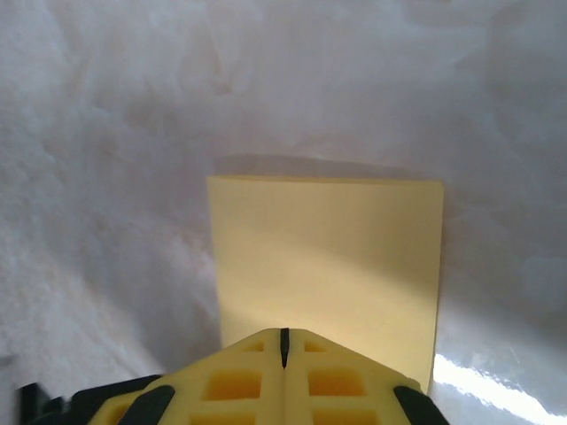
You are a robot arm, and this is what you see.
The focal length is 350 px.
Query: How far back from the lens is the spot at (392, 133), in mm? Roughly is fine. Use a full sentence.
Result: The image puts the spot at (392, 133) at a depth of 107 millimeters.
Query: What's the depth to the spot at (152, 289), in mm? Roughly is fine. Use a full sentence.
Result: In this image, the depth of the spot at (152, 289) is roughly 205 millimeters.
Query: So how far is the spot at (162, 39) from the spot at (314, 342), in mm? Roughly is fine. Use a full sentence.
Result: The spot at (162, 39) and the spot at (314, 342) sit about 159 millimeters from each other.
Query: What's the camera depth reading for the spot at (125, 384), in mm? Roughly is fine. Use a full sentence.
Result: The camera sees the spot at (125, 384) at a depth of 154 millimeters.
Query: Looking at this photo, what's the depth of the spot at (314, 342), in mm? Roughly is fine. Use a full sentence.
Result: The spot at (314, 342) is at a depth of 81 millimeters.
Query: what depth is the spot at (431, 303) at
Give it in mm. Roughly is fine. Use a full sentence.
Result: From the viewpoint of this photo, the spot at (431, 303) is 107 millimeters away.
